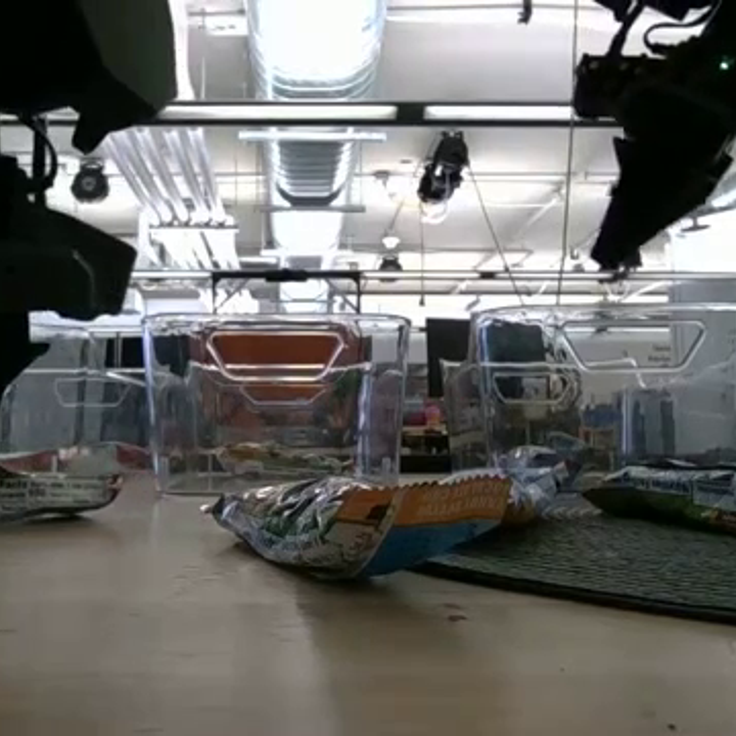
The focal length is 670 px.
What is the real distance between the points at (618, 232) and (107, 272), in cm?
33.3
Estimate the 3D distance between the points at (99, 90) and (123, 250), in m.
0.076
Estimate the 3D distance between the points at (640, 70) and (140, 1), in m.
0.347
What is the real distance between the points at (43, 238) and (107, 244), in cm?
8.9
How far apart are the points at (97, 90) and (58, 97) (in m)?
0.015
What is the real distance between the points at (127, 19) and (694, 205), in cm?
41.5
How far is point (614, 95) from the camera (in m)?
0.445
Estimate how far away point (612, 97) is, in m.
0.445
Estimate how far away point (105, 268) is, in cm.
29.3
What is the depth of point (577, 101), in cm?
45.7
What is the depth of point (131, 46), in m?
0.232
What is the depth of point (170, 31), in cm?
25.8
